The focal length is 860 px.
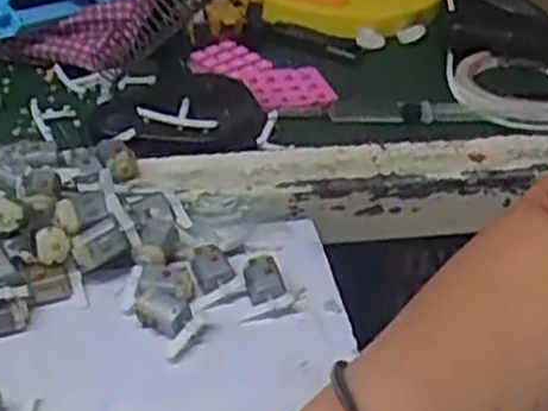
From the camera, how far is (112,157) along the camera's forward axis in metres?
0.507

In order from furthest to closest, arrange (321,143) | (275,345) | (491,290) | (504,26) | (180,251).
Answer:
(504,26)
(321,143)
(180,251)
(275,345)
(491,290)

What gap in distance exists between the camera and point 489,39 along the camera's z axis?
0.693 metres

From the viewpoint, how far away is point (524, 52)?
0.700 m

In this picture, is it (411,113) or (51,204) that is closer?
(51,204)

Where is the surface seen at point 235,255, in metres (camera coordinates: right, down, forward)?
(-0.022, 0.029, 0.488)

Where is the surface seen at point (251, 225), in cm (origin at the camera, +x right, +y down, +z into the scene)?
(-1.4, 1.2, 50.9)

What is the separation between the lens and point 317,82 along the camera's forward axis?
0.640 m

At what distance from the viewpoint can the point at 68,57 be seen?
0.644 meters

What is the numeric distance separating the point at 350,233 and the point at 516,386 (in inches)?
9.95

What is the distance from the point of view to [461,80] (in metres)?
0.656

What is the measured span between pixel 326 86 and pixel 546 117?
0.159m

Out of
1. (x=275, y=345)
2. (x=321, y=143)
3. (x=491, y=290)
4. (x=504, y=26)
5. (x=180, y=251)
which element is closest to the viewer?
(x=491, y=290)

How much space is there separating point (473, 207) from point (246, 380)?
0.216 meters

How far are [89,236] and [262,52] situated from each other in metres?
0.283

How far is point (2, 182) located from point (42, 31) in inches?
7.86

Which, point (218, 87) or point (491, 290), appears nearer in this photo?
point (491, 290)

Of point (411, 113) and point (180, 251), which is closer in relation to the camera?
point (180, 251)

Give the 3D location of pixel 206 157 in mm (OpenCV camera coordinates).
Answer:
(-43, -31, 546)

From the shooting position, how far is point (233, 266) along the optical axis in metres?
0.482

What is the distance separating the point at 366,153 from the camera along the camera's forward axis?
0.558 meters

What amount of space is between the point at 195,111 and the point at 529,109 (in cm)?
24.2

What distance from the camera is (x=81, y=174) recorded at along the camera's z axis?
0.502m
